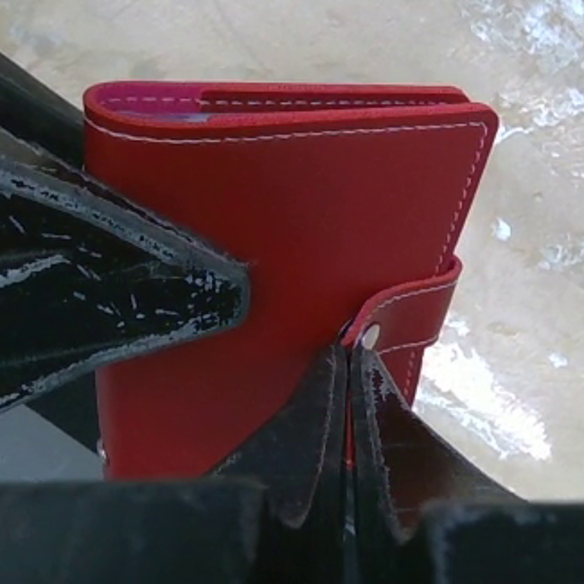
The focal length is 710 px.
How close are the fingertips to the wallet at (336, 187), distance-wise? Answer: 1.6 inches
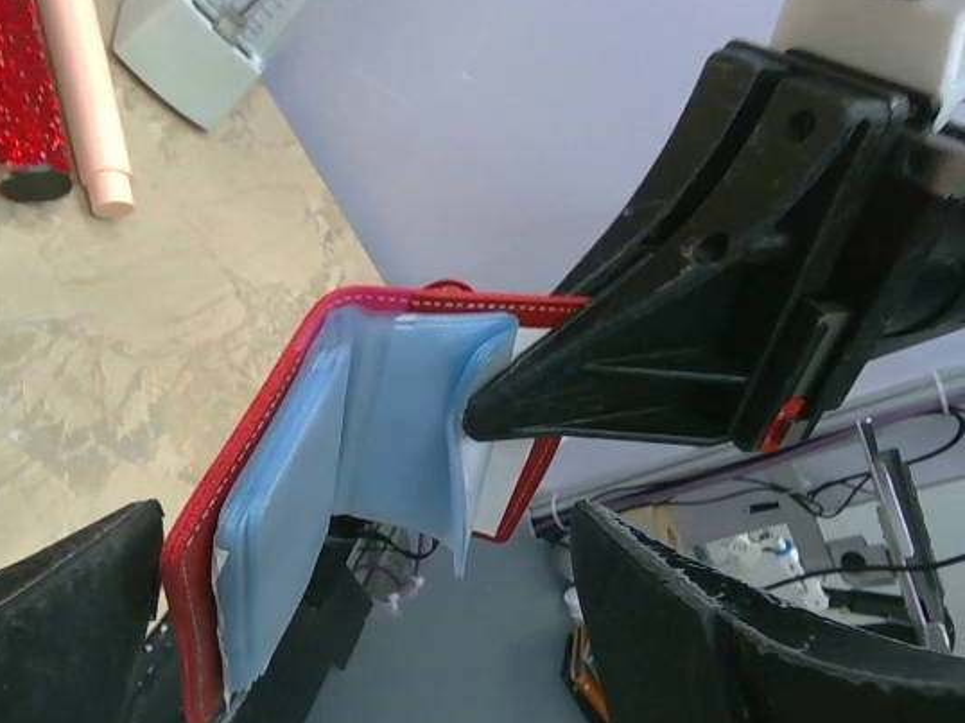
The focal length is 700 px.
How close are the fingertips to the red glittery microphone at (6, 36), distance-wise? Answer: 15.6 inches
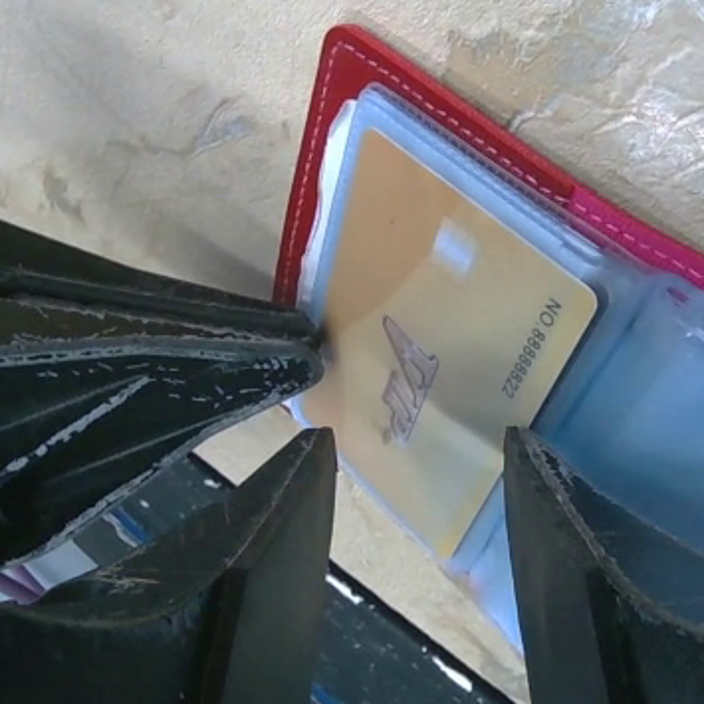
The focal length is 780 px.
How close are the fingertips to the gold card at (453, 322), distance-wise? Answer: 1.0 inches
